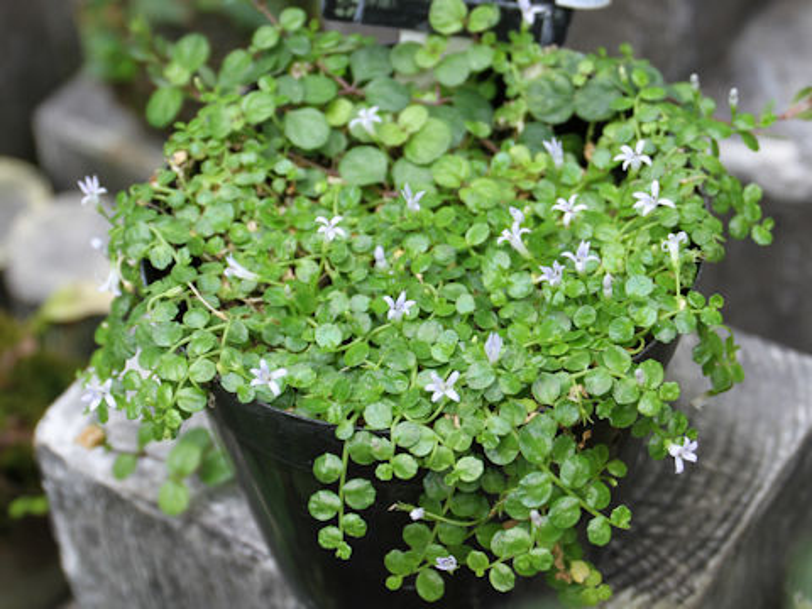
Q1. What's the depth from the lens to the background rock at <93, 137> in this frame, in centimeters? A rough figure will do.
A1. It's about 76 centimeters away.

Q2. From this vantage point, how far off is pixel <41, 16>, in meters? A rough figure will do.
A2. Approximately 0.82 meters.

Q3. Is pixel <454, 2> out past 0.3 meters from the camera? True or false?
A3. true

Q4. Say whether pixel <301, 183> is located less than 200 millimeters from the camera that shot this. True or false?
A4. false

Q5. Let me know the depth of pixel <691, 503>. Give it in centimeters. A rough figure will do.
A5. I'd say 50 centimeters.

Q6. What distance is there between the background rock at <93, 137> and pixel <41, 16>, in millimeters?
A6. About 100 millimeters apart.

